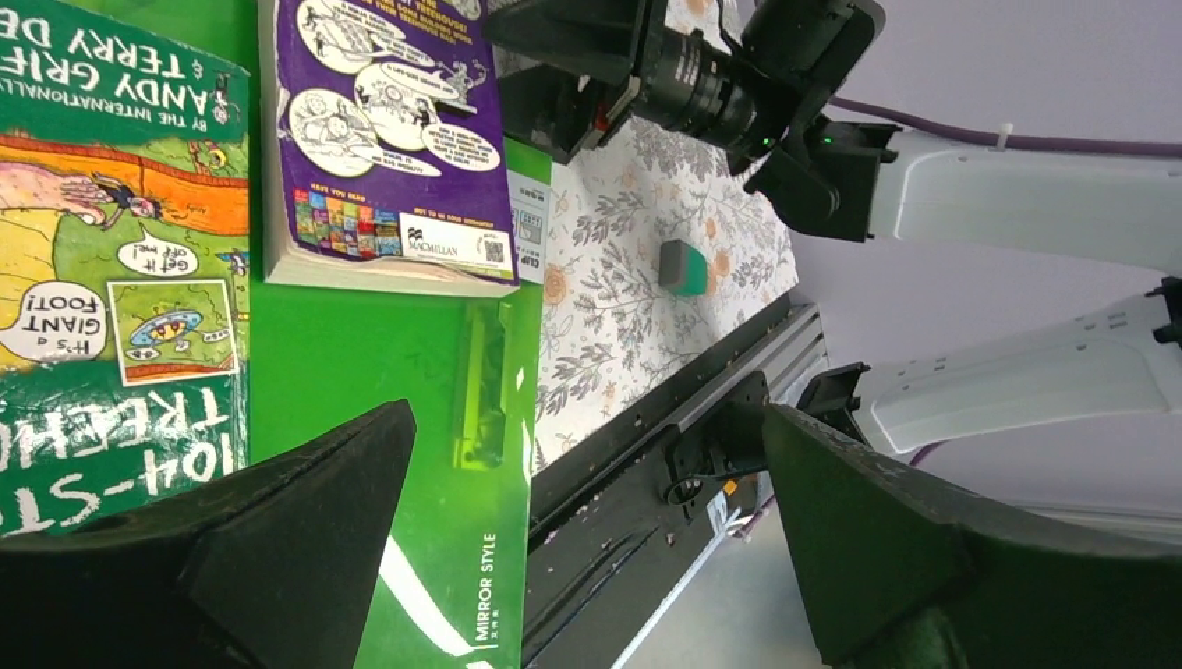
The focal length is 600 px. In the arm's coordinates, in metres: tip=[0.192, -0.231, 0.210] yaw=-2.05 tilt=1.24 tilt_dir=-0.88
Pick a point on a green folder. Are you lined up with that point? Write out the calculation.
Green folder: pixel (354, 349)
Going straight down, the gripper lands at: (276, 429)
Error right in the picture ≈ 0.034 m
Error up in the picture ≈ 0.041 m
Picture right, in the arm's axes = (cos(yaw), sin(yaw)) = (cos(-2.05), sin(-2.05)) = (-0.461, -0.887)
Picture up, in the arm's axes = (-sin(yaw), cos(yaw)) = (0.887, -0.461)
Move = error right · picture right + error up · picture up = 0.034 · (-0.461, -0.887) + 0.041 · (0.887, -0.461) = (0.021, -0.049) m
Target = tip + move = (0.192, -0.231) + (0.021, -0.049) = (0.213, -0.280) m
Length of the move = √(0.021² + (-0.049)²) = 0.053 m
Lined up (within 0.02 m)? 0.053 ≥ 0.02, so no
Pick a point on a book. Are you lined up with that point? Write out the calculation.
Book: pixel (388, 187)
Going straight down, the gripper lands at: (276, 429)
Error right in the picture ≈ 0.030 m
Error up in the picture ≈ 0.118 m
Picture right, in the arm's axes = (cos(yaw), sin(yaw)) = (cos(-2.05), sin(-2.05)) = (-0.461, -0.887)
Picture up, in the arm's axes = (-sin(yaw), cos(yaw)) = (0.887, -0.461)
Move = error right · picture right + error up · picture up = 0.030 · (-0.461, -0.887) + 0.118 · (0.887, -0.461) = (0.091, -0.081) m
Target = tip + move = (0.192, -0.231) + (0.091, -0.081) = (0.283, -0.312) m
Length of the move = √(0.091² + (-0.081)²) = 0.122 m
Lined up (within 0.02 m)? 0.122 ≥ 0.02, so no
